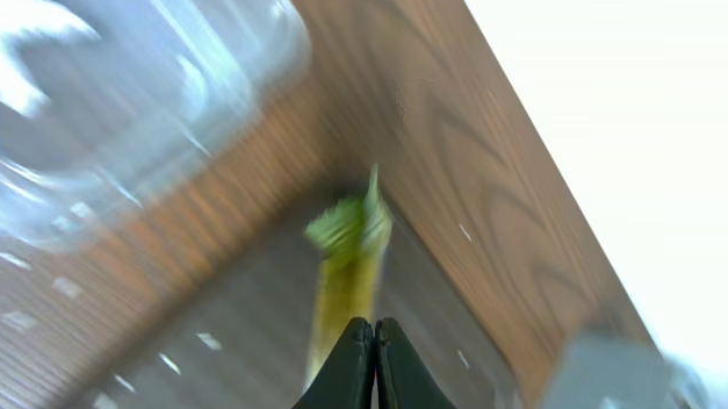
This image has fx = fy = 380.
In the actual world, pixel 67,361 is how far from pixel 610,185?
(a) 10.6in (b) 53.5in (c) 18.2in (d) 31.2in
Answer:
c
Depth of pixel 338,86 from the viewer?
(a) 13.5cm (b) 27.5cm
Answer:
b
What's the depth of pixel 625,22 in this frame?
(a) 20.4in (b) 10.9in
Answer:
b
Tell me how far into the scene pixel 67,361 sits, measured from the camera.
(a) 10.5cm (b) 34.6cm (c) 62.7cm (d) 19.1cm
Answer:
d
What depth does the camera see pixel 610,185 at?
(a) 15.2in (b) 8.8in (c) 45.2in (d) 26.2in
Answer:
a
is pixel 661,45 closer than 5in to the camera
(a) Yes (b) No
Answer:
b
